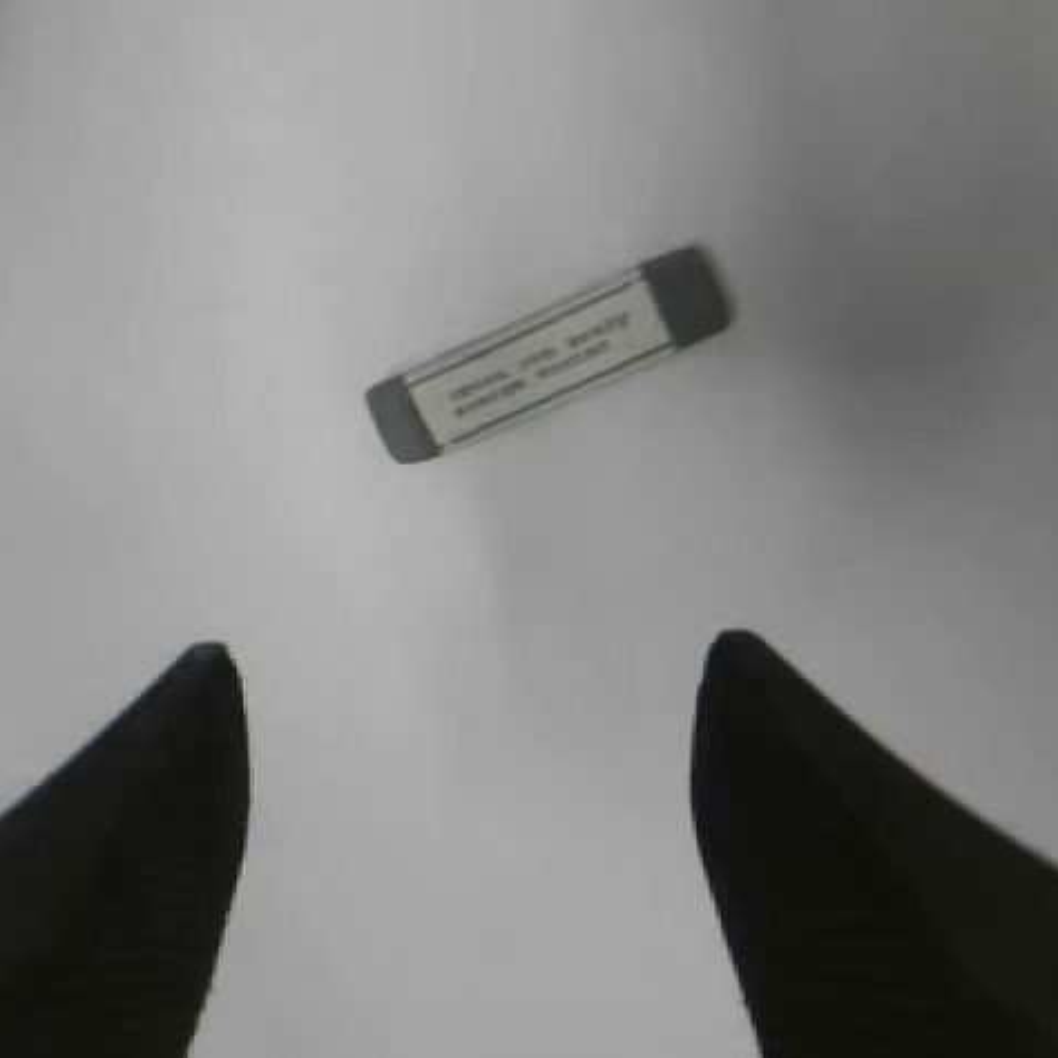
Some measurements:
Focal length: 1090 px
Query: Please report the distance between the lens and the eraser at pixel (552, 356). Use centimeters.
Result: 18.0 centimeters
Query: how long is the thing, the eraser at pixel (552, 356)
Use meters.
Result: 0.063 meters
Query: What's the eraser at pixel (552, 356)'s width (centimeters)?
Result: 1.5 centimeters
